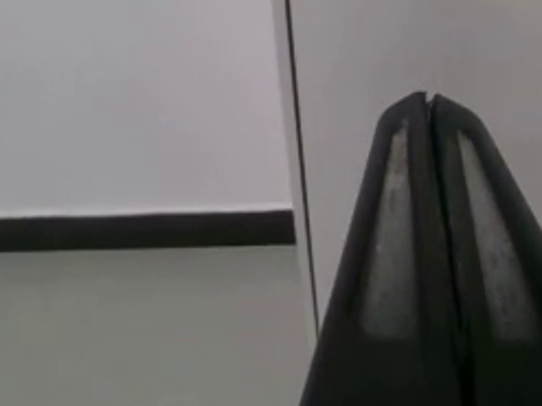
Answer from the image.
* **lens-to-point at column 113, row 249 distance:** 43.0 inches
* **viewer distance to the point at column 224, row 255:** 42.4 inches
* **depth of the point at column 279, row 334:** 38.8 inches
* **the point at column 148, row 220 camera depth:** 41.4 inches
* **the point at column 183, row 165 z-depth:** 38.6 inches
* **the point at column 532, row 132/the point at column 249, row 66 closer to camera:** the point at column 532, row 132
